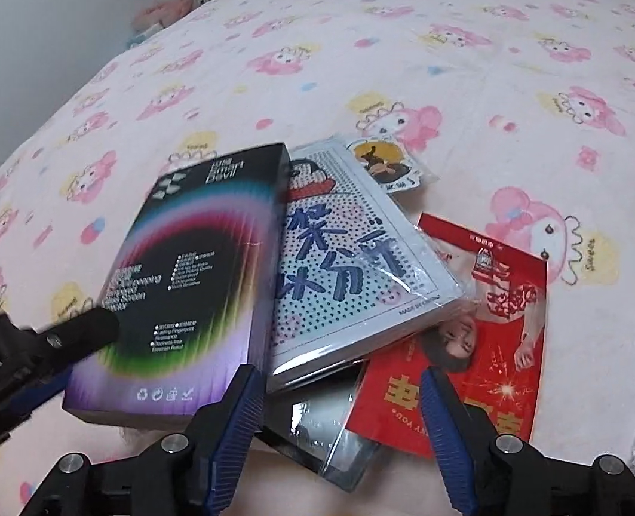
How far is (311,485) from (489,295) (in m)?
0.142

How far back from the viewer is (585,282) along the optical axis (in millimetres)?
186

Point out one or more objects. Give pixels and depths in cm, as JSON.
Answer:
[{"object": "red packet", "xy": [470, 328], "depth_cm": 17.3}, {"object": "small sticker", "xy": [389, 164], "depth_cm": 27.6}, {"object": "white dotted packet", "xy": [350, 263], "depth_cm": 18.2}]

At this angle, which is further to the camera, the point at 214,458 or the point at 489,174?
the point at 489,174

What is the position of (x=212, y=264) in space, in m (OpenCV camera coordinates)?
(-0.051, 0.003, 0.173)

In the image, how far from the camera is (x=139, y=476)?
0.201 feet

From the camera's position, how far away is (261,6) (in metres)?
0.679

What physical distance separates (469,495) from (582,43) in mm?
600

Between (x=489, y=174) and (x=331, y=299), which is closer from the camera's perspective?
(x=331, y=299)

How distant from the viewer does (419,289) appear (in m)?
0.165

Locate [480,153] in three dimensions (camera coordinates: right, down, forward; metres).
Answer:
(0.130, -0.086, 0.268)

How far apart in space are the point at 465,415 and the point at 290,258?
0.127 meters

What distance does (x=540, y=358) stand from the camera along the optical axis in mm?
162

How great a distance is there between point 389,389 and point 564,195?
199mm

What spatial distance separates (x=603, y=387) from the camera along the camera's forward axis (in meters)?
0.150

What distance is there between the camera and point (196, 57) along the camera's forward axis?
54.3cm

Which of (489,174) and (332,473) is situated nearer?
(332,473)

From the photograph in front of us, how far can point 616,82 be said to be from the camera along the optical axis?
0.303m
